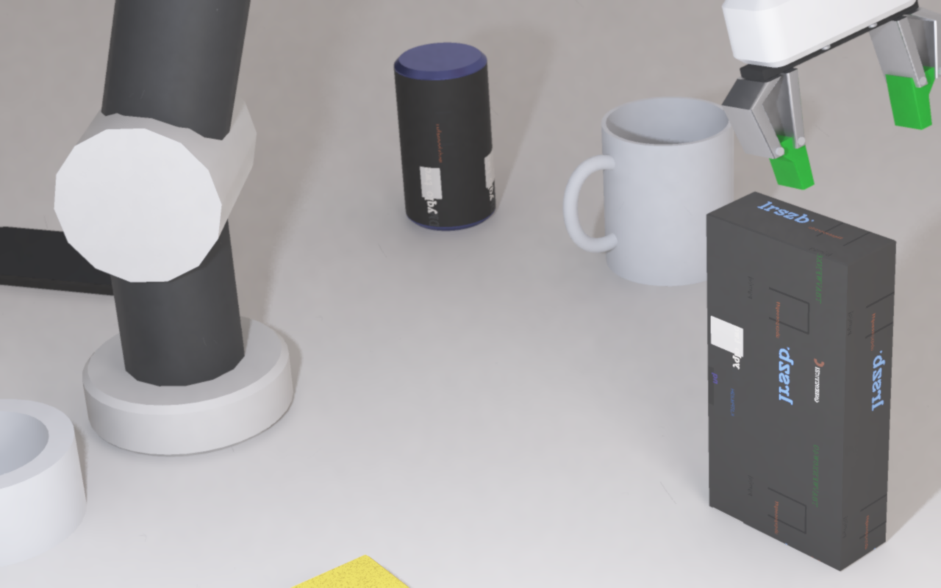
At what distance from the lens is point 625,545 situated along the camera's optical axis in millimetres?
1110

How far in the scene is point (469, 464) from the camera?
1194 mm

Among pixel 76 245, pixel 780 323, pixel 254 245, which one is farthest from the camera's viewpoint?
pixel 254 245

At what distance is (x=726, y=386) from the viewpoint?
1.09 metres

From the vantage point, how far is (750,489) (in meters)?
1.11

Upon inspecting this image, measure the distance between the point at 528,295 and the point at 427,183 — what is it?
133mm

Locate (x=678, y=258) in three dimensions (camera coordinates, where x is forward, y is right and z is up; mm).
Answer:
(1372, 138, 24)

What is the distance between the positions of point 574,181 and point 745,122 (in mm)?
261

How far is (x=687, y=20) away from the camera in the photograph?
1848 mm

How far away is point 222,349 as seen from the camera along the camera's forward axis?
1.23 m

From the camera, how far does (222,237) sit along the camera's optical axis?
120.9 centimetres

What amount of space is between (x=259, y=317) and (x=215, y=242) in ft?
0.60

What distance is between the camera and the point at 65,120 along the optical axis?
1.72 meters

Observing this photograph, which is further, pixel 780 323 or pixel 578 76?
pixel 578 76

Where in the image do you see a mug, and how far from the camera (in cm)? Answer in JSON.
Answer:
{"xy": [657, 187], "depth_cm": 135.0}

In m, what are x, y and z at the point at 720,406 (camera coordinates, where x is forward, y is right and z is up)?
(1.102, 0.133, -0.060)

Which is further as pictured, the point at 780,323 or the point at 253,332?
the point at 253,332

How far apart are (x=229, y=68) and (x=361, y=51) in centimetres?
68.1
